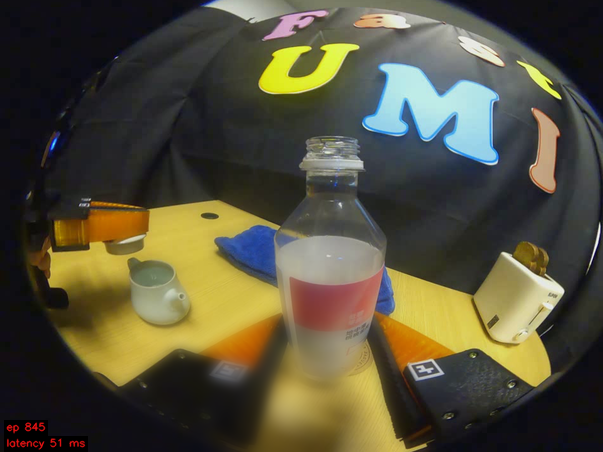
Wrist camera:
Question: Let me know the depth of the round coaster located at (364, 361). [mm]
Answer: 181 millimeters

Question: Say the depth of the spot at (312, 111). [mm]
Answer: 497 millimeters

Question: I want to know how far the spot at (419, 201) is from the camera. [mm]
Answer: 424 millimeters

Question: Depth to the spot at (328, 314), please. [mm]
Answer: 85 millimeters

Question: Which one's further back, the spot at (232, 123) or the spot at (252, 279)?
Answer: the spot at (232, 123)

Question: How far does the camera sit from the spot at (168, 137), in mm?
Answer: 680 millimeters

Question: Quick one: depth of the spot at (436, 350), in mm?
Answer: 65 millimeters

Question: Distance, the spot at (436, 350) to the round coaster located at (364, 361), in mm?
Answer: 162 millimeters

